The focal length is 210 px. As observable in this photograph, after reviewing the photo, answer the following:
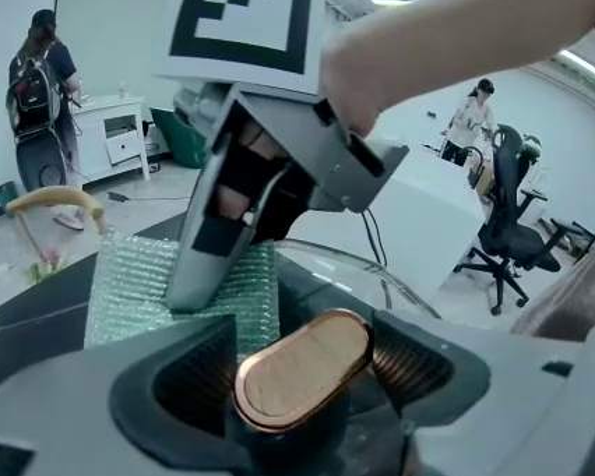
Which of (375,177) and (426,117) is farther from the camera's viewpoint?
(426,117)

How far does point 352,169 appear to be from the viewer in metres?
0.123

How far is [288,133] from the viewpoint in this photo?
0.100m

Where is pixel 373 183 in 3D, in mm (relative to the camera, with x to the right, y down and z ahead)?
(51, -36, 133)

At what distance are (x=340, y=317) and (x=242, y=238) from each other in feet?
0.223

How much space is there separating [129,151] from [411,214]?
2.329 m

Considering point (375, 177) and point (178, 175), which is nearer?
point (375, 177)

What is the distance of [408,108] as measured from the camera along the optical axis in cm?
349.1

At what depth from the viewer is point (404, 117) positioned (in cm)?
363.8

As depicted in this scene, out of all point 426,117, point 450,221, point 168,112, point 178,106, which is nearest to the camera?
point 178,106

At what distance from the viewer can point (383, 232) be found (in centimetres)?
134.9

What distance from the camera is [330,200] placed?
0.133 m

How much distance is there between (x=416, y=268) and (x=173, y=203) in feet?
6.342

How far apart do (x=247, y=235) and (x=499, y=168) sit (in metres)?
1.672

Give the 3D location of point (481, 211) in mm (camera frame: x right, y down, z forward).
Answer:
(1089, -131, 997)

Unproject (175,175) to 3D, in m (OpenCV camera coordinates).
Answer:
(-1.296, -0.638, 1.984)

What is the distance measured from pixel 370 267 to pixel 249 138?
19.3 centimetres

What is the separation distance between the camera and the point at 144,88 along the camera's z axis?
1.723 meters

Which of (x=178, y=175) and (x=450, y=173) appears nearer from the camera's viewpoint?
(x=450, y=173)

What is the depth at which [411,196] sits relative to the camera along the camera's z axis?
3.698 feet

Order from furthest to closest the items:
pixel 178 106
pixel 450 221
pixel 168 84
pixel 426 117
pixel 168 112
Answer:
pixel 426 117 → pixel 168 84 → pixel 168 112 → pixel 450 221 → pixel 178 106

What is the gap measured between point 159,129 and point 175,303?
7.834 feet

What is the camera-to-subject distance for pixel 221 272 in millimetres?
122
